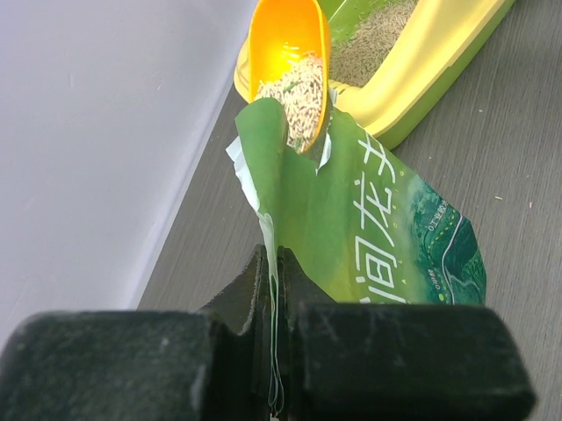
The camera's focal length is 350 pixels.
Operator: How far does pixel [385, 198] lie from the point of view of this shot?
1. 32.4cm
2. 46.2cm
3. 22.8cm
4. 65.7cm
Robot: 3
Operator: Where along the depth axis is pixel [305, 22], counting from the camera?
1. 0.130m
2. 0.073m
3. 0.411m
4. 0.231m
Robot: 4
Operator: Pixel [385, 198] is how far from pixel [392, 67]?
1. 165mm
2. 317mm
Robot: 1
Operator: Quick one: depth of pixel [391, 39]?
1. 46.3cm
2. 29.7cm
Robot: 1
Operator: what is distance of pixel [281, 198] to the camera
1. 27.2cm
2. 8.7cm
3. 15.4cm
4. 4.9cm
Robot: 3
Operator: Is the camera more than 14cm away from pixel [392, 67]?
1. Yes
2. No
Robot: 1
